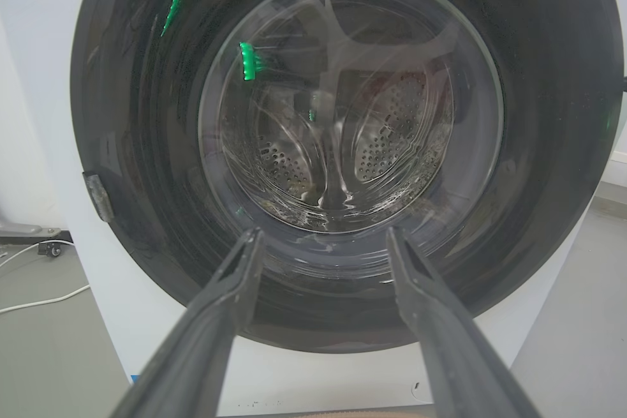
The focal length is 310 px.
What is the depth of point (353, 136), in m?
0.37
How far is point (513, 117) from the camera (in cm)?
30.0
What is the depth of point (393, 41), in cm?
30.4
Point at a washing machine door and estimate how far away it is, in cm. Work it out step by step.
Location: (136, 157)
Edge pixels: (84, 175), (600, 175)
Apparent span = 600 - 84 = 516 px
Physical span ≈ 49.2 cm
Depth = focal length * physical span / apparent span = 310 * 49.2 / 516 = 29.6 cm
